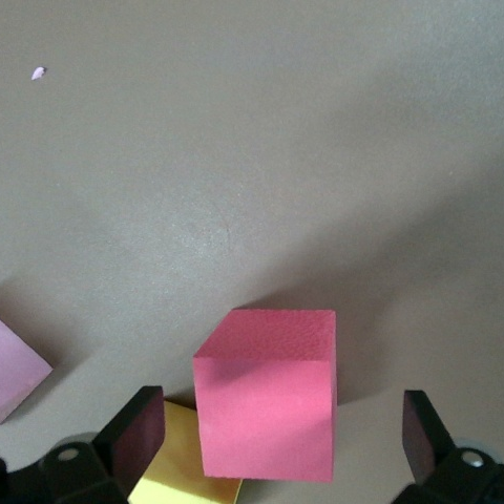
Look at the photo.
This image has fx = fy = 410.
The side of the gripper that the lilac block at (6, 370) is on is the left.
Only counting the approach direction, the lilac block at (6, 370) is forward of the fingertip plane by 6 cm.
